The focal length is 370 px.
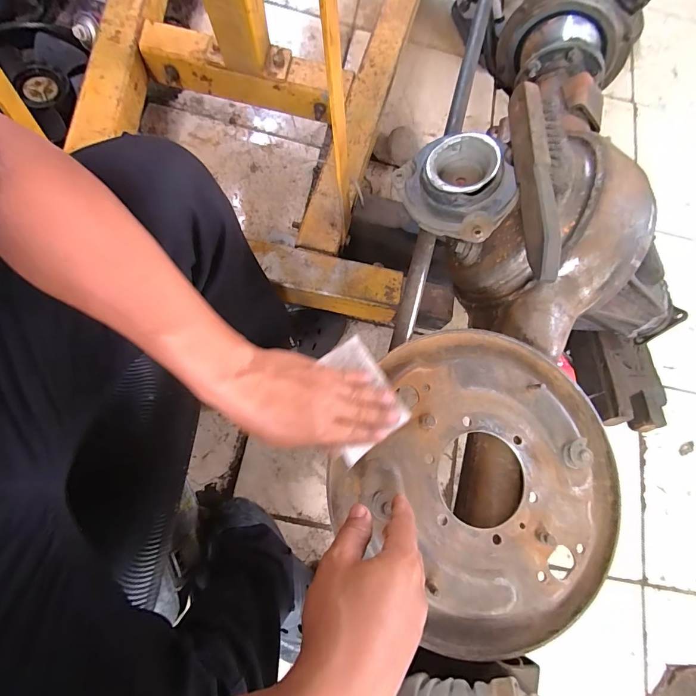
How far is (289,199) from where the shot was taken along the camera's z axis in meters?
0.817

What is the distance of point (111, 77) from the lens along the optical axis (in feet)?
2.039

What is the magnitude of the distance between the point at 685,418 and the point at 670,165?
62.1 centimetres

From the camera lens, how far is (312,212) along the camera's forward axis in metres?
0.646

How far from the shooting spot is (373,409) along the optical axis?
14.15 inches

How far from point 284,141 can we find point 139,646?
0.903m

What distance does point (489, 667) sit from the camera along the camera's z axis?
1.090 ft

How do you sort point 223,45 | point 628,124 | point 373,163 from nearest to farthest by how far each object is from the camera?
1. point 223,45
2. point 373,163
3. point 628,124

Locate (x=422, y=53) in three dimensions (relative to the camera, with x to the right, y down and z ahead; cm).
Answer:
(18.7, -74.0, 93.8)

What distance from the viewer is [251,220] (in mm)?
791

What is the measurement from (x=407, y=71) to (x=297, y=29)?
0.978ft

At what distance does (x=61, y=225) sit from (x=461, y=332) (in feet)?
1.182

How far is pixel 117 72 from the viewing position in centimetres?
62.5

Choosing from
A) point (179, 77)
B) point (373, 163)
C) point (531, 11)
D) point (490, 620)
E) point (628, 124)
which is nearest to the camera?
point (490, 620)

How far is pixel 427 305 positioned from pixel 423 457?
33.1 cm

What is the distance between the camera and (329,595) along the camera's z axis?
21.6cm

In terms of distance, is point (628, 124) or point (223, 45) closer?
point (223, 45)

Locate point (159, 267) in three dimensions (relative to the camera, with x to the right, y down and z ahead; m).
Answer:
(-0.137, -0.059, 0.270)

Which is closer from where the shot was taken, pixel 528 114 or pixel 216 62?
pixel 528 114

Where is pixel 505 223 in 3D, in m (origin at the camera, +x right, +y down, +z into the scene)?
(0.189, -0.149, 0.448)

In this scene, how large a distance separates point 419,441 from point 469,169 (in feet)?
1.033

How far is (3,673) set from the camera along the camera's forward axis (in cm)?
25.2
